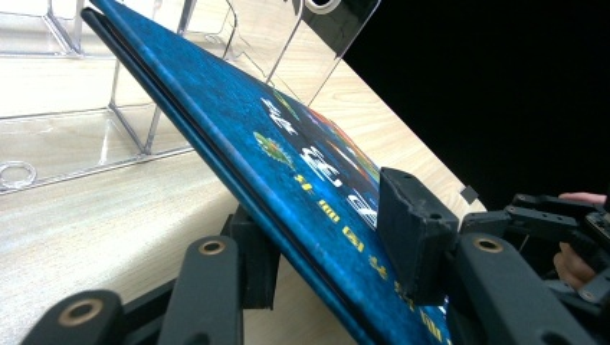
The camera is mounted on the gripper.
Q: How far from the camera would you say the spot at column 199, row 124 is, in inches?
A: Roughly 2.9 in
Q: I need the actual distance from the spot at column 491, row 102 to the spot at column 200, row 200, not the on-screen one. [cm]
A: Roughly 76.8 cm
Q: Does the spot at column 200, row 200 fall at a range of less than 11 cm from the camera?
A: No
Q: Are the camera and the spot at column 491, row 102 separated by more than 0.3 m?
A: Yes
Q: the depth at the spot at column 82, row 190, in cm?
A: Roughly 17.0 cm
